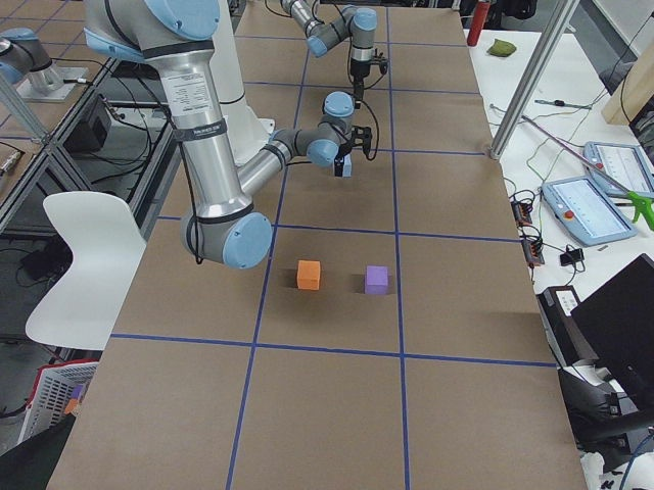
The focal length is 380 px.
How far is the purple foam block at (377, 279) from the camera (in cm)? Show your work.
Opposite edges: (377, 264), (377, 294)
Actual size ≈ 8.7 cm
Apparent size = 294 - 264 = 30 px
Depth = focal length * actual size / apparent size = 380 * 8.7 / 30 = 110.2 cm
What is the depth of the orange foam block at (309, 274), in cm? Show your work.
Opposite edges: (309, 260), (309, 289)
Actual size ≈ 8.5 cm
Apparent size = 289 - 260 = 29 px
Depth = focal length * actual size / apparent size = 380 * 8.5 / 29 = 111.4 cm
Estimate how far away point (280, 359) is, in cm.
99.3
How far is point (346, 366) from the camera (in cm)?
98.2
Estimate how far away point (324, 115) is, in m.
1.005
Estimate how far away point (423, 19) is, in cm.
206.8
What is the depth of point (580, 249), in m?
1.286
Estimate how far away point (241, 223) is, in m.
0.722
